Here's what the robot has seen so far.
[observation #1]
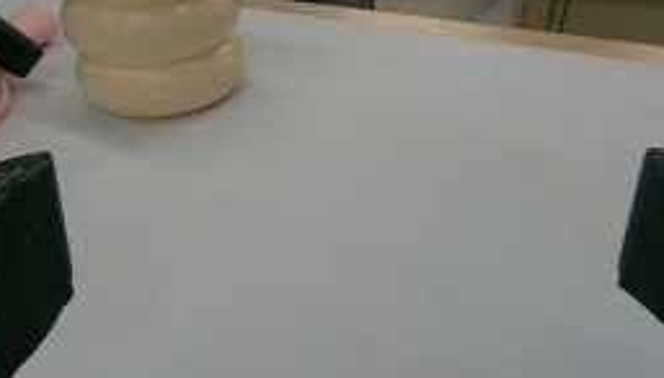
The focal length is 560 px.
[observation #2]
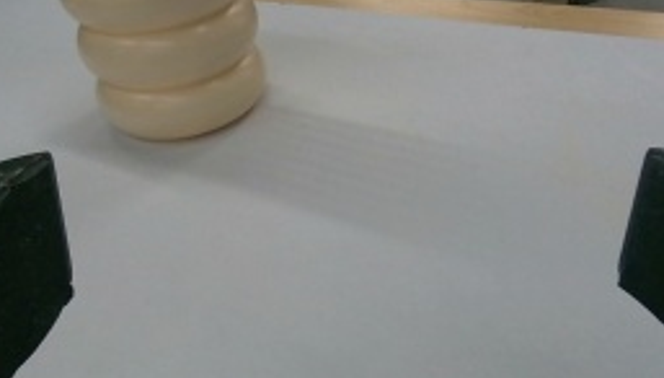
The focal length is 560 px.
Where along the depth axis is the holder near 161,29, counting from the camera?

It's 11.0 in away.

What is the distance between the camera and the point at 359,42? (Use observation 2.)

16.1 in, roughly.

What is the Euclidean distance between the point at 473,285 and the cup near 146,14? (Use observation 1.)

Somewhere around 8.4 in.

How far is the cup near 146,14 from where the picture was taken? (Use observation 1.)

The cup near 146,14 sits about 11.3 in away.

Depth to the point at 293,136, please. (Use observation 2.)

It's roughly 12.4 in from the lens.

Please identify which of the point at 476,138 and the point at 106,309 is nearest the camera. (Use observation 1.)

The point at 106,309 is closer.

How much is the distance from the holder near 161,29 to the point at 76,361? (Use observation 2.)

About 6.5 in.

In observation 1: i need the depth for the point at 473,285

Roughly 8.0 in from the viewpoint.

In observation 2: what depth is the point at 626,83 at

12.9 in from the camera.

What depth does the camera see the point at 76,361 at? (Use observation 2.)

Looks like 8.1 in.

